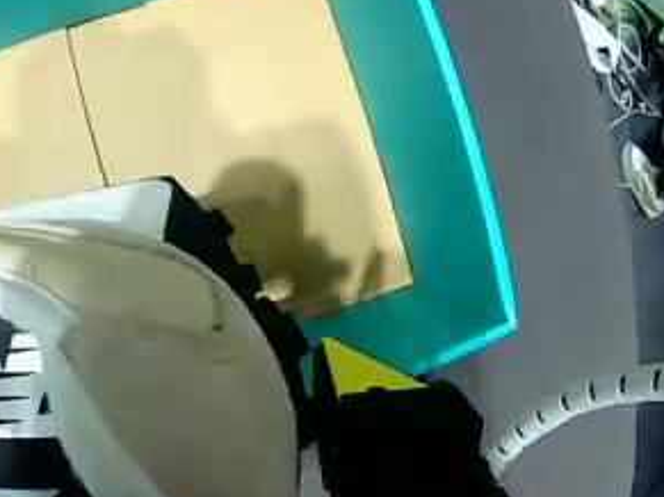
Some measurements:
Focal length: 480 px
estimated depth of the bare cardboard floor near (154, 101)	33 centimetres.
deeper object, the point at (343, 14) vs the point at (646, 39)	The point at (646, 39).
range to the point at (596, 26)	134 centimetres.
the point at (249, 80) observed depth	35 centimetres.
